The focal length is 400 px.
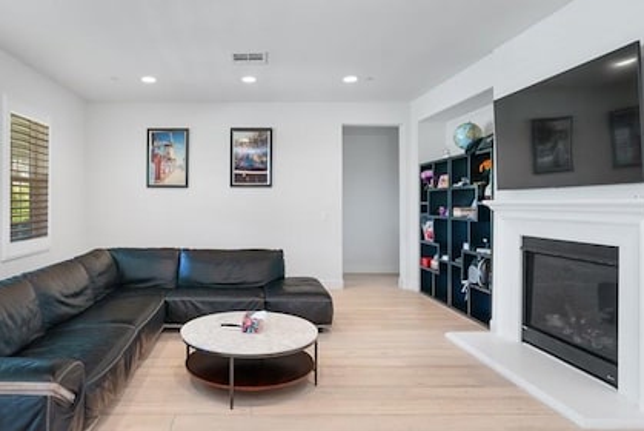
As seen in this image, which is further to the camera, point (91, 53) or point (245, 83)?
point (245, 83)

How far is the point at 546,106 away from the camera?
3.24 meters

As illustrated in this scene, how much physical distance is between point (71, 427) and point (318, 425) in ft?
4.29

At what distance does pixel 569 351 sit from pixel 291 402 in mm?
2081

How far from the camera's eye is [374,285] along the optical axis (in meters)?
6.30

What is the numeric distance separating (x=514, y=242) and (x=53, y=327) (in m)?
3.80

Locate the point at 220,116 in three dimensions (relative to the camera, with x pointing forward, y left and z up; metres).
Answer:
(5.52, 1.48, 1.41)

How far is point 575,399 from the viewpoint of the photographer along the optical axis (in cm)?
278

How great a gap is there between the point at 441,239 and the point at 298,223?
1.88 meters

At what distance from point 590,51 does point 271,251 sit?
10.8 ft

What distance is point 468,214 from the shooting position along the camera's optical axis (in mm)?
4754

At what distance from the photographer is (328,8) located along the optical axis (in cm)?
291

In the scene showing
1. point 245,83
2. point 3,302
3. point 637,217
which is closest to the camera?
point 3,302

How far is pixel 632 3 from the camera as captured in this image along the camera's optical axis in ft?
8.97

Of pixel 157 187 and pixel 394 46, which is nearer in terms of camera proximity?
pixel 394 46

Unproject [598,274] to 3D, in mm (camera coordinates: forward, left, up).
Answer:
(3051, -1807, -391)

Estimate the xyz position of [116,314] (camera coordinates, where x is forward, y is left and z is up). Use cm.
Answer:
(297, 164, -79)

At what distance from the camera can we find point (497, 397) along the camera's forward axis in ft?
9.38

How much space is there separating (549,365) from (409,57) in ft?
9.49

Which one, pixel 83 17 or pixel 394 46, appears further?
pixel 394 46

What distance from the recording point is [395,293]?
19.1ft

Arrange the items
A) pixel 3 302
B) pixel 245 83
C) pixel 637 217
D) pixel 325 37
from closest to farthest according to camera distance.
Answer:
pixel 3 302
pixel 637 217
pixel 325 37
pixel 245 83

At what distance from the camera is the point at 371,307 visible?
502cm
